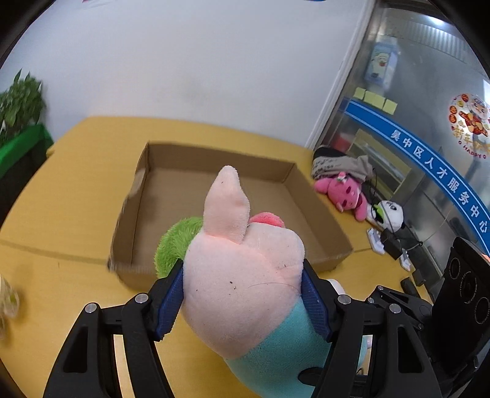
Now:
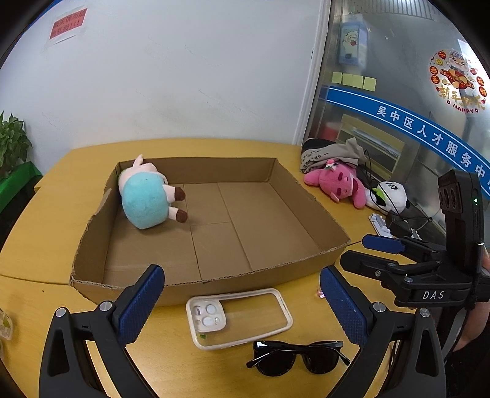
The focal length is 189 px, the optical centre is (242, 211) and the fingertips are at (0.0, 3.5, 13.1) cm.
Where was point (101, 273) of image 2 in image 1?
[130, 254]
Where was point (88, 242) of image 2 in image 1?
[122, 225]
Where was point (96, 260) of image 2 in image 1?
[127, 242]
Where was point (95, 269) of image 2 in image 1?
[126, 251]
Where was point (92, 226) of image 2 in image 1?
[126, 208]
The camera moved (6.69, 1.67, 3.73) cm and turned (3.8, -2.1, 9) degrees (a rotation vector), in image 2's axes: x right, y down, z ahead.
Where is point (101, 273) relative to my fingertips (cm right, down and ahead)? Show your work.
Same point in image 1: (130, 254)
Lens distortion: too large to triangulate
Depth by eye ≈ 23.0 cm
Right of the camera ≈ -22.8 cm
Down from the camera ≈ 10.1 cm
From the fingertips = (right, down, depth) - fingertips = (-22.8, 10.1, 23.0) - (0.0, 3.5, 13.1) = (-22.8, 6.6, 9.9) cm
Between the fingers? no
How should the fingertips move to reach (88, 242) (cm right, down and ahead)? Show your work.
Same point in image 1: (122, 225)
Lens distortion: too large to triangulate
Depth by eye ≈ 20.9 cm
Right of the camera ≈ -23.1 cm
Down from the camera ≈ 4.7 cm
From the fingertips = (right, down, depth) - fingertips = (-23.1, 4.7, 20.9) - (0.0, 3.5, 13.1) = (-23.1, 1.2, 7.8) cm
Between the fingers? no
